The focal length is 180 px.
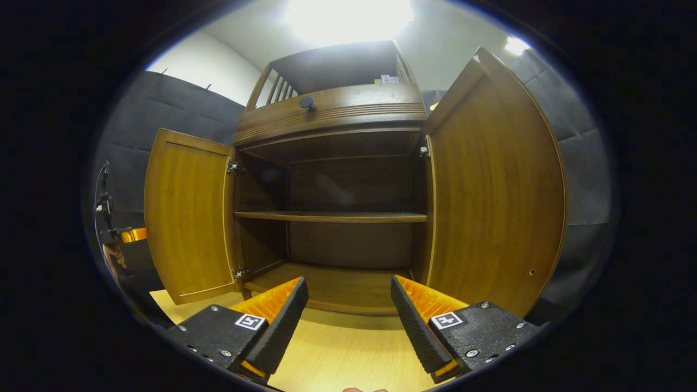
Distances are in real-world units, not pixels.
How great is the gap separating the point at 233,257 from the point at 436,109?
0.672m

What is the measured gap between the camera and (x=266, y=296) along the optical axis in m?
0.101

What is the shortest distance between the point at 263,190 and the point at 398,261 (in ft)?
2.073

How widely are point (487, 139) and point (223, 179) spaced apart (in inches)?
23.23

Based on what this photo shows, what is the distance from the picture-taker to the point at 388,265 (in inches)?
27.05

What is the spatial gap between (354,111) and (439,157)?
23.1 cm

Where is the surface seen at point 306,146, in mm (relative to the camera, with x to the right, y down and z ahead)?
(-125, -178, 474)

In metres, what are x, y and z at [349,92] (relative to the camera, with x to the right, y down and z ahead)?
(-0.001, -0.323, 0.380)

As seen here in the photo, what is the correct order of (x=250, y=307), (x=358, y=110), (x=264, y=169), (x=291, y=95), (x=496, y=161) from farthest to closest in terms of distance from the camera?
(x=291, y=95) > (x=264, y=169) > (x=358, y=110) > (x=496, y=161) > (x=250, y=307)

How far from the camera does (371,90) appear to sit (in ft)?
1.209

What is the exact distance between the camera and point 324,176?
73.3cm

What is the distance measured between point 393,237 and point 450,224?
460 millimetres

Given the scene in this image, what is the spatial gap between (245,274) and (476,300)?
625 millimetres

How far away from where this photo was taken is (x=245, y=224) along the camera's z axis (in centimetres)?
50.8

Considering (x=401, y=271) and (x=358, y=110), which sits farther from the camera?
(x=401, y=271)

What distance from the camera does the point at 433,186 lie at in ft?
1.032

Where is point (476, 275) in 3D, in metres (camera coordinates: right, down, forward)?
(0.154, 0.103, 0.153)

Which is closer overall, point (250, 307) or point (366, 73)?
point (250, 307)

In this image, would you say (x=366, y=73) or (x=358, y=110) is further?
(x=366, y=73)

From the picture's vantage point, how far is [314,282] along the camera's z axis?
0.548 m

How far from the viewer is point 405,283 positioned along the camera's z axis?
126mm

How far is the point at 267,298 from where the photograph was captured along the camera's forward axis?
0.098m

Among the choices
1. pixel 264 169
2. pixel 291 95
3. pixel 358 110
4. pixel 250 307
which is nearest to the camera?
pixel 250 307
